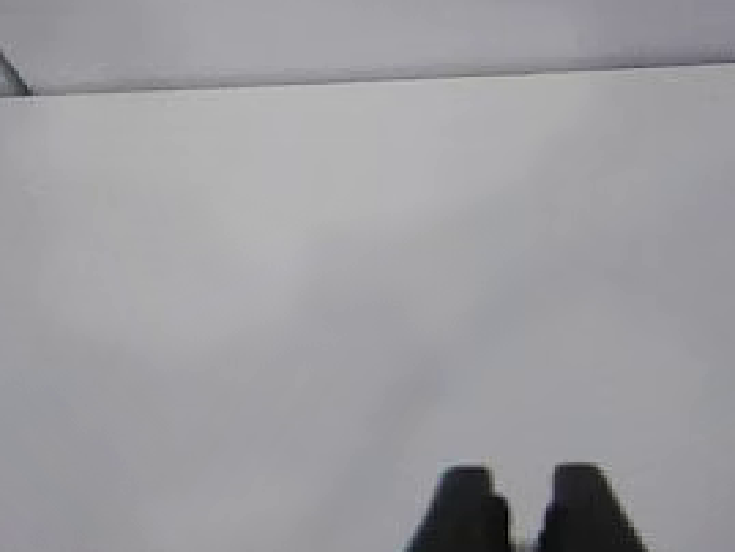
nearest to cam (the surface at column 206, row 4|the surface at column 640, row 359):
The surface at column 640, row 359.
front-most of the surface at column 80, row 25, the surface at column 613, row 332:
The surface at column 613, row 332.
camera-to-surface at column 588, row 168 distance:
32.1 centimetres.
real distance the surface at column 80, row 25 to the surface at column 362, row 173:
8.4 centimetres.
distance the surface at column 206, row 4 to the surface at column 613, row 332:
13.4 centimetres.
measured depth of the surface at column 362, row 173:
33.6 centimetres.
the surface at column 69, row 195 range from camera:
35.5 centimetres.
